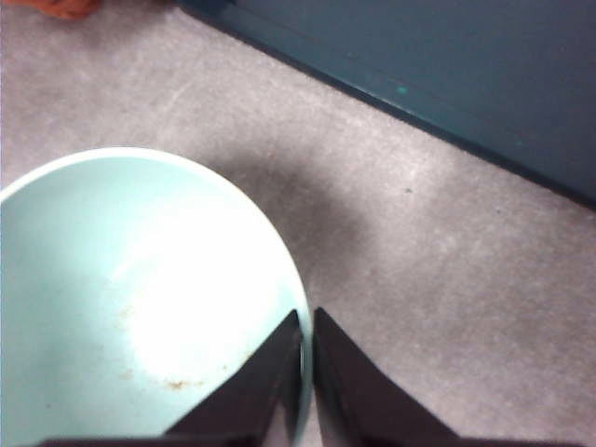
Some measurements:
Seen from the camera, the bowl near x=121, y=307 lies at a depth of 16.8 centimeters.
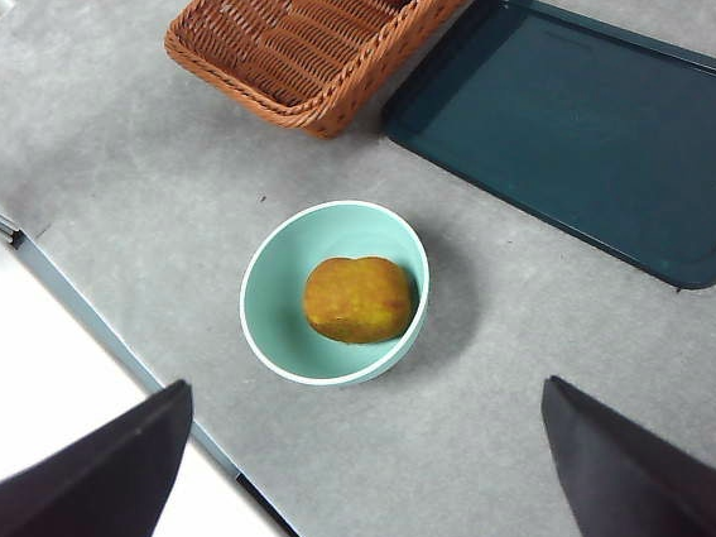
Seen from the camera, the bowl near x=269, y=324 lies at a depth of 36.2 centimeters.
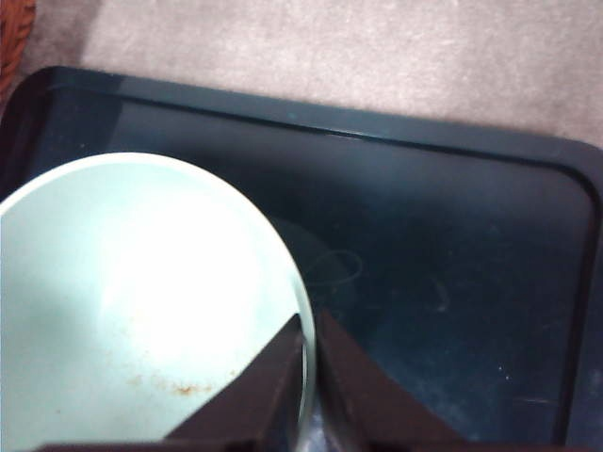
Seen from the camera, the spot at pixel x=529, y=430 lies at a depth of 14.3 centimeters.
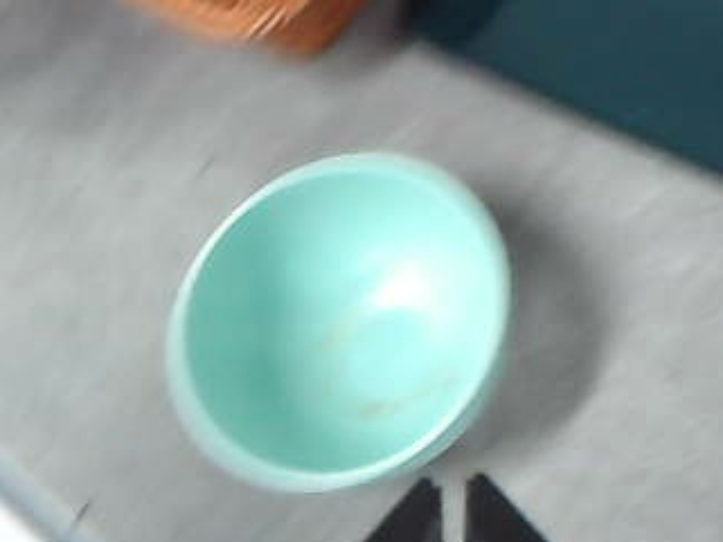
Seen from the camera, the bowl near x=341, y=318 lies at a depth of 40.4 centimeters.
